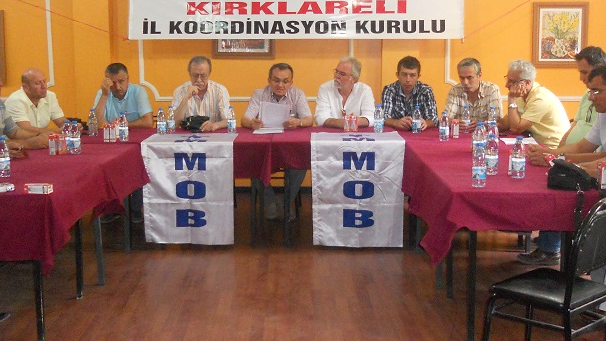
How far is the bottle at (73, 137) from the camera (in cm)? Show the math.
Opposite edges: (73, 120), (73, 154)
Real size ≈ 22.4 cm
Apparent size = 154 - 120 = 34 px
Focal length ≈ 780 px
Depth = focal length × real size / apparent size = 780 × 22.4 / 34 = 513.9 cm
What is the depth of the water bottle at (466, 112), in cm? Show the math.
Opposite edges: (466, 99), (465, 129)
Real size ≈ 22.9 cm
Apparent size = √((466 - 465)² + (129 - 99)²) = 30 px
Depth = focal length × real size / apparent size = 780 × 22.9 / 30 = 595.4 cm
